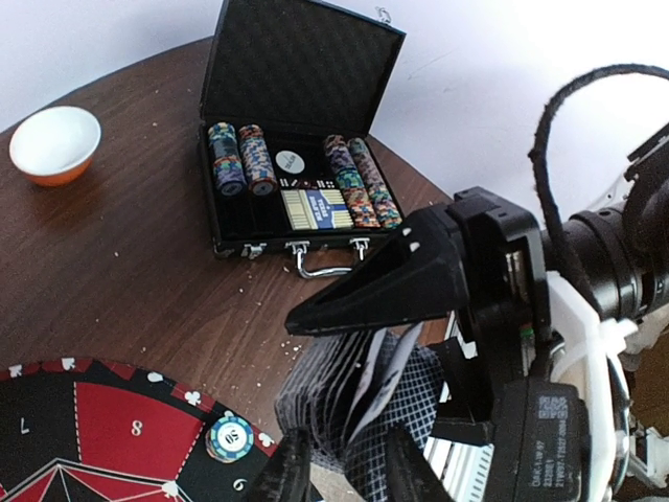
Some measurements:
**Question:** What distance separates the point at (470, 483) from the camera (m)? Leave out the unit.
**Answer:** 0.389

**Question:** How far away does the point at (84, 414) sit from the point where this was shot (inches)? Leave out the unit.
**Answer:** 9.5

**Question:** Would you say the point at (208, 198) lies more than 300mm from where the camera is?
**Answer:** yes

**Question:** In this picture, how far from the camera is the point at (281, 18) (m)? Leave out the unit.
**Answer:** 0.401

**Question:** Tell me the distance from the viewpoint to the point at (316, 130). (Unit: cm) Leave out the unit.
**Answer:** 54.8

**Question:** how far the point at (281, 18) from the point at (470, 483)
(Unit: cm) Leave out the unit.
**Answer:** 68.4

